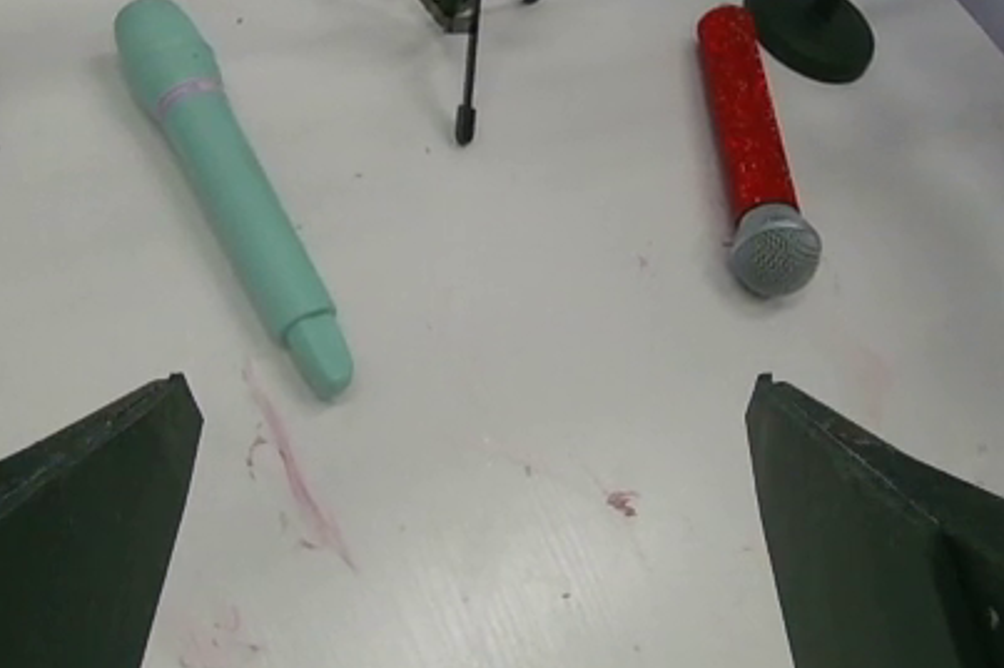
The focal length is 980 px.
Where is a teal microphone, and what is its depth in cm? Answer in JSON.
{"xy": [170, 66], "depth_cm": 48.9}
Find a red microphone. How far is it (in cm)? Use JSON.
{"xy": [773, 257], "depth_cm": 55.8}
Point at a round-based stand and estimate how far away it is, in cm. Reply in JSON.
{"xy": [830, 48], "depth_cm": 73.7}
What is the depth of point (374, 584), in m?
0.421
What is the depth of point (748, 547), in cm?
49.1
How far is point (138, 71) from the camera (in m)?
0.494
